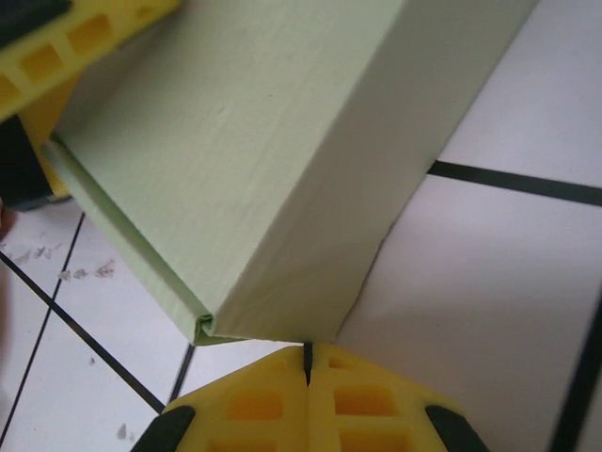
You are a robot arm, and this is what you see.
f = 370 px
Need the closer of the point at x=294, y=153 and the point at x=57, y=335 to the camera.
The point at x=294, y=153
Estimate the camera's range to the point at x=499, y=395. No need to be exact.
Roughly 77 millimetres
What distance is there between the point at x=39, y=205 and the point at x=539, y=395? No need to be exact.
Roughly 170 millimetres
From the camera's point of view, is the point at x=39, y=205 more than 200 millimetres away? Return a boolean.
False
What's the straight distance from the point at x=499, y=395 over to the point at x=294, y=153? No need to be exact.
Roughly 65 millimetres
